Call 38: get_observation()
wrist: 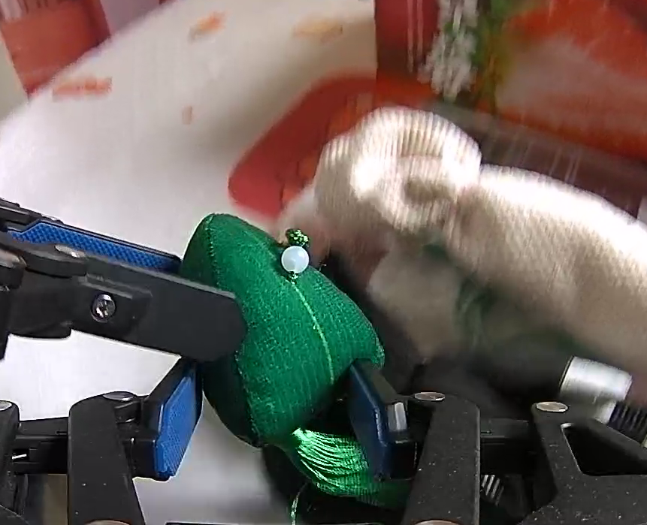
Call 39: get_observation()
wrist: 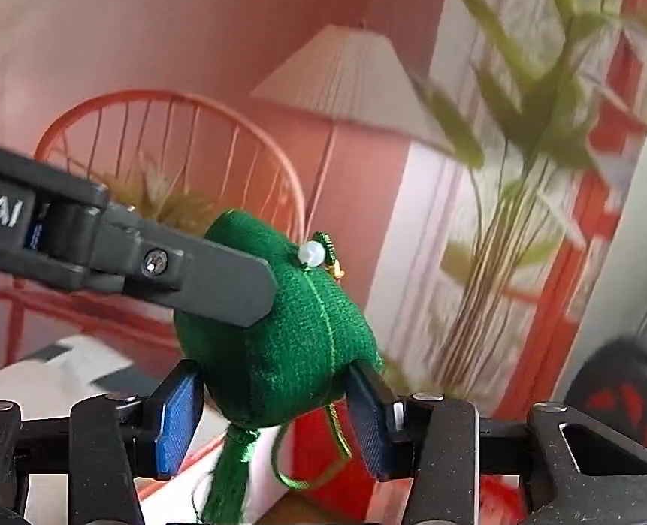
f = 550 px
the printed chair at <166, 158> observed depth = 28.8 in
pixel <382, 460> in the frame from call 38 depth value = 3.9 in
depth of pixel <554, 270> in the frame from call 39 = 33.4 in
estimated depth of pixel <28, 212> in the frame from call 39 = 2.9 in
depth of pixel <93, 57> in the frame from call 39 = 26.2 in
